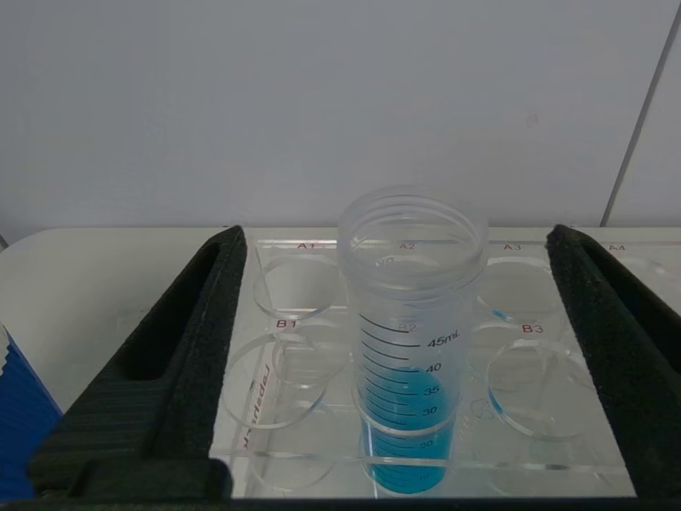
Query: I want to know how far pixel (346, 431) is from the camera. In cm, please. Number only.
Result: 19.2
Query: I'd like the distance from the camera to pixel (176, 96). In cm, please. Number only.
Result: 24.4
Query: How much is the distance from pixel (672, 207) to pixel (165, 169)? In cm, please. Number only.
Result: 30.2
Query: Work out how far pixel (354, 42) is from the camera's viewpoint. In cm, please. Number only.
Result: 21.2
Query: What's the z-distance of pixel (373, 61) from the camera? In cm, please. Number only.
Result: 21.8
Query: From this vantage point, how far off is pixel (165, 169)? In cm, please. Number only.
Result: 27.9
